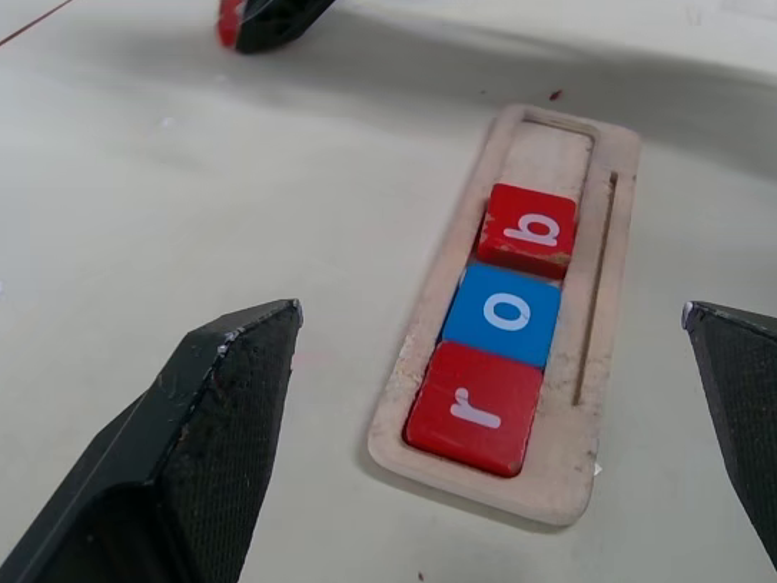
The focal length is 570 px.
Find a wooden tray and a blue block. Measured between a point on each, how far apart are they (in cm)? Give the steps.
Wooden tray: at (543, 149), depth ~ 22.1 cm
Blue block: at (504, 310), depth ~ 16.1 cm
Difference across the image ~ 6.3 cm
Depth difference = 22.1 - 16.1 = 6.0 cm
Distance = sqrt(difference across the image**2 + depth difference**2) = sqrt(6.3**2 + 6.0**2) = 8.7 cm
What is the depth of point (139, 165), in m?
0.198
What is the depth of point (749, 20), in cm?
30.4
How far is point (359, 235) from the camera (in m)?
0.187
